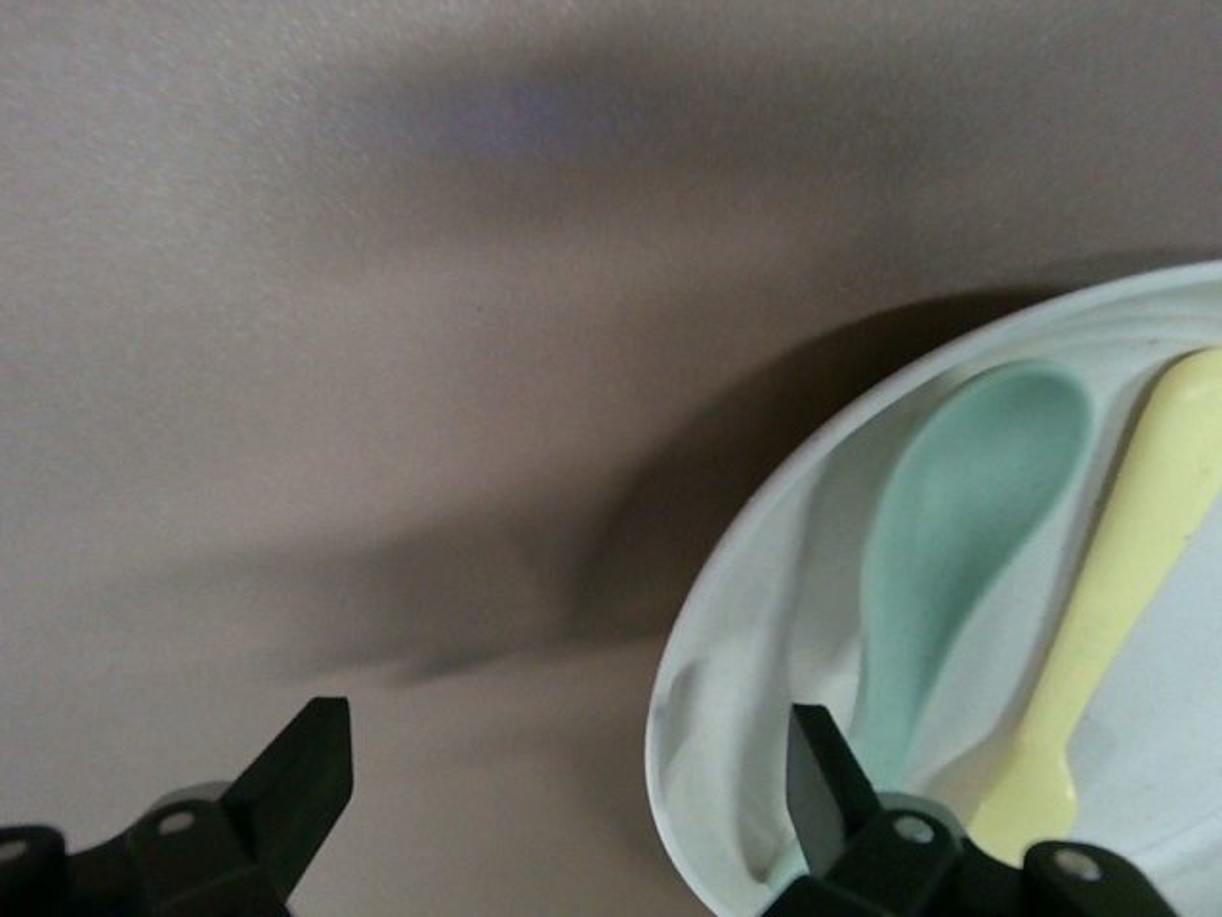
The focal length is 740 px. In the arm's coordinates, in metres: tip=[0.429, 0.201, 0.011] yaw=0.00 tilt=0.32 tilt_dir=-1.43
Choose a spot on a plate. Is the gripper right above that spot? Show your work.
Plate: at (766, 639)
Where the gripper would land: (570, 694)
Offset right in the image ≈ 0.046 m
Offset up in the image ≈ 0.016 m
Image right, in the arm's axes = (cos(yaw), sin(yaw)) = (cos(0.00), sin(0.00)) = (1.000, 0.000)
Image up, in the arm's axes = (-sin(yaw), cos(yaw)) = (0.000, 1.000)
Move = offset right × image right + offset up × image up = 0.046 × (1.000, 0.000) + 0.016 × (0.000, 1.000) = (0.046, 0.016) m
Target = tip + move = (0.429, 0.201) + (0.046, 0.016) = (0.475, 0.217) m
Length of the move = √(0.046² + 0.016²) = 0.049 m
Lined up (within 0.02 m)? 0.049 ≥ 0.02, so no
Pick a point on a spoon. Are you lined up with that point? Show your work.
Spoon: at (982, 472)
Where the gripper would land: (570, 694)
Offset right in the image ≈ 0.086 m
Offset up in the image ≈ 0.060 m
Image right, in the arm's axes = (cos(yaw), sin(yaw)) = (cos(0.00), sin(0.00)) = (1.000, 0.000)
Image up, in the arm's axes = (-sin(yaw), cos(yaw)) = (0.000, 1.000)
Move = offset right × image right + offset up × image up = 0.086 × (1.000, 0.000) + 0.060 × (0.000, 1.000) = (0.086, 0.060) m
Target = tip + move = (0.429, 0.201) + (0.086, 0.060) = (0.515, 0.261) m
Length of the move = √(0.086² + 0.060²) = 0.105 m
Lined up (within 0.02 m)? 0.105 ≥ 0.02, so no
